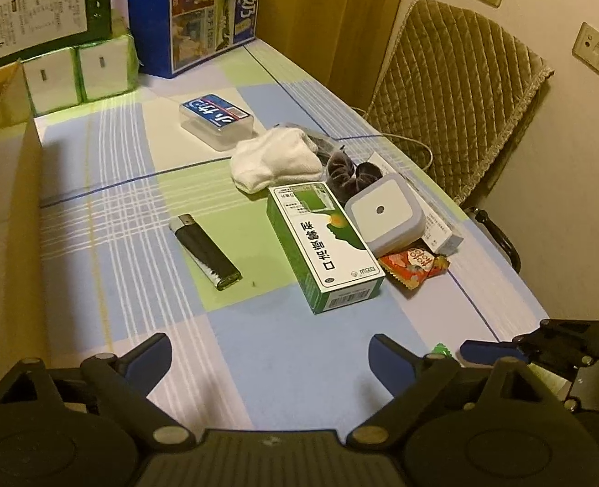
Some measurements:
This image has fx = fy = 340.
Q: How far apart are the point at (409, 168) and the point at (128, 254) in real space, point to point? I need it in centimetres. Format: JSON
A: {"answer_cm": 34.5}
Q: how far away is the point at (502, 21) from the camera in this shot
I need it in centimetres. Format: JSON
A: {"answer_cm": 57.8}
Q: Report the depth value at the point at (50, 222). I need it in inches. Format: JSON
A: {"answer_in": 10.5}
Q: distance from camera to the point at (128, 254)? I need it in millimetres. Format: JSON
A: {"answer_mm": 262}
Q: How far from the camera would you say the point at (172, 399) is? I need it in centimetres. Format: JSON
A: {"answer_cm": 19.3}
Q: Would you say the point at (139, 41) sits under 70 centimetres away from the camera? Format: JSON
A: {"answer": true}
